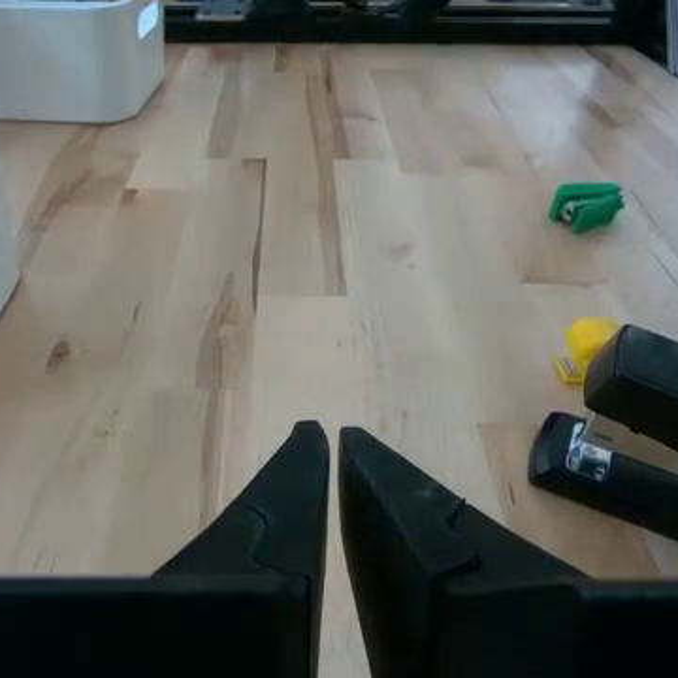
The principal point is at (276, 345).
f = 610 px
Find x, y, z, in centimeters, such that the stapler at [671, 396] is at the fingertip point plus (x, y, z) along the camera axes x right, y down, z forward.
(10.4, -0.4, 6.6)
